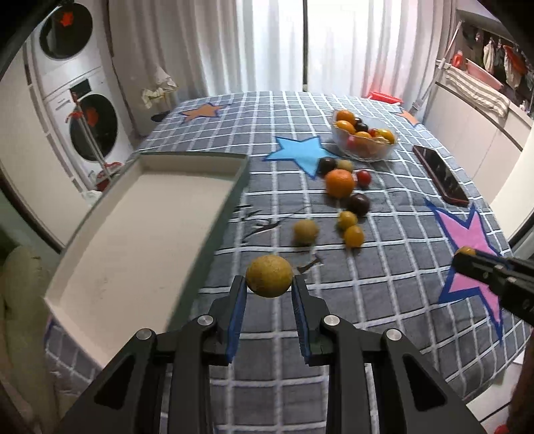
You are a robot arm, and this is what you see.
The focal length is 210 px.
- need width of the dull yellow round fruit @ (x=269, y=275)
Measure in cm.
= 2.7
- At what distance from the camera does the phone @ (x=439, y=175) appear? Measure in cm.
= 27.6
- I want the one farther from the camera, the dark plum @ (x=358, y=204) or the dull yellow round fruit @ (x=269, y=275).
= dark plum
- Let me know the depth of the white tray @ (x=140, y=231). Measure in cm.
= 22.9
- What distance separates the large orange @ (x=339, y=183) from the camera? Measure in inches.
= 9.2
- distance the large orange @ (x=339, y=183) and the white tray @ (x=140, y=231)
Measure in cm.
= 25.6
